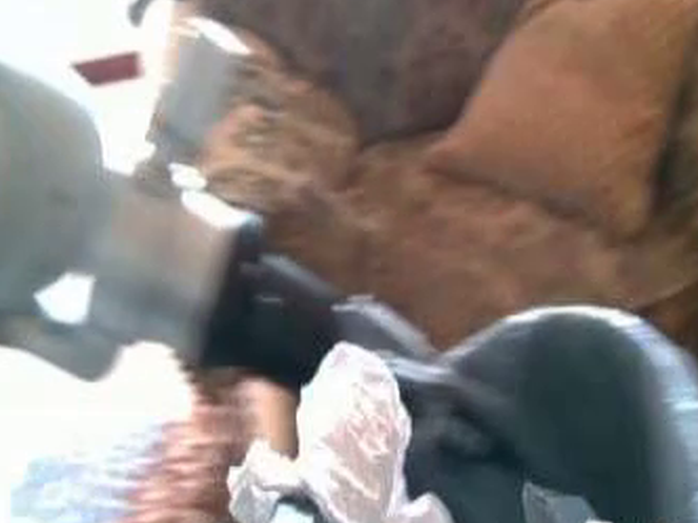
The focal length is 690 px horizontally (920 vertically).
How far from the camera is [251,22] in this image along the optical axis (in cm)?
141.9

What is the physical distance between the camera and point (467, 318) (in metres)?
1.049

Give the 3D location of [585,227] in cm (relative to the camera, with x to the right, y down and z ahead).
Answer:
(41.6, -4.4, 117.9)

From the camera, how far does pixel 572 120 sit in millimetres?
1244

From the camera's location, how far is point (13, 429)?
1.681 m

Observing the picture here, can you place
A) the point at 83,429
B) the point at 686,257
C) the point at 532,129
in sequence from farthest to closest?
the point at 83,429, the point at 532,129, the point at 686,257

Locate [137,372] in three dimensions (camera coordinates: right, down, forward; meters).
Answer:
(-0.530, 0.213, 1.756)

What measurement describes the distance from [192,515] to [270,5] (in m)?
0.803

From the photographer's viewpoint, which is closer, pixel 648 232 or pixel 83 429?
pixel 648 232

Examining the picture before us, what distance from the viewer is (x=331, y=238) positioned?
36.56 inches

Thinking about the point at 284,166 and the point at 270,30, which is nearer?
the point at 284,166

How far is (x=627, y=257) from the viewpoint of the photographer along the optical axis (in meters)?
1.133

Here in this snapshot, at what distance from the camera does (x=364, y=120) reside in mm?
1508

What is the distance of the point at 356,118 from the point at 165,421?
2.277ft

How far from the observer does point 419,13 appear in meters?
1.487

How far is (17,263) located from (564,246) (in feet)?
3.181

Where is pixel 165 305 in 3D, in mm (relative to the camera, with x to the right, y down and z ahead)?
(-92, 17, 352)

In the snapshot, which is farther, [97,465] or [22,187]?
[97,465]

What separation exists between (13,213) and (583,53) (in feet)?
3.907

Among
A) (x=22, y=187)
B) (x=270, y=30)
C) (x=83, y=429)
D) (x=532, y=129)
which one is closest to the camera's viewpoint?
(x=22, y=187)

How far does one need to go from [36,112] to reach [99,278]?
65mm

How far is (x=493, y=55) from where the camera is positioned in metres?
1.538

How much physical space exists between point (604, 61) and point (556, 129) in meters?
0.141
